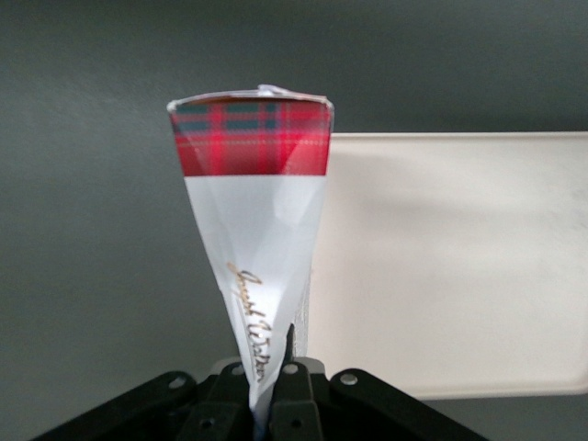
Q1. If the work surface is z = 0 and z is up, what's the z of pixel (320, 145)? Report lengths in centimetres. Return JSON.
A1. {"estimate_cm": 22.6}

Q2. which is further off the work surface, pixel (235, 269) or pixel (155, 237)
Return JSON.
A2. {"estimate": "pixel (235, 269)"}

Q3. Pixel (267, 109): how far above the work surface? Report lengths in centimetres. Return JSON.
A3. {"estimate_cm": 22.8}

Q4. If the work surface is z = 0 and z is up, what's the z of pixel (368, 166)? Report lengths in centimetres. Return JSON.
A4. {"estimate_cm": 0.0}

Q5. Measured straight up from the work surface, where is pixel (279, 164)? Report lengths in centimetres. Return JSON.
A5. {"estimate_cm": 22.8}

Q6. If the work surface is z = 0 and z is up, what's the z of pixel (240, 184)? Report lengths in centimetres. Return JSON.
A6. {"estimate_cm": 22.8}

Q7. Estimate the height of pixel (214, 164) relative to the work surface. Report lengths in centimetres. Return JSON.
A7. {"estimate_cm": 22.8}

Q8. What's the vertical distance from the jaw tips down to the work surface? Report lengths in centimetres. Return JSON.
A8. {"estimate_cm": 17.7}

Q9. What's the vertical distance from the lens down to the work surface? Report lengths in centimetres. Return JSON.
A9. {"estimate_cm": 32.6}

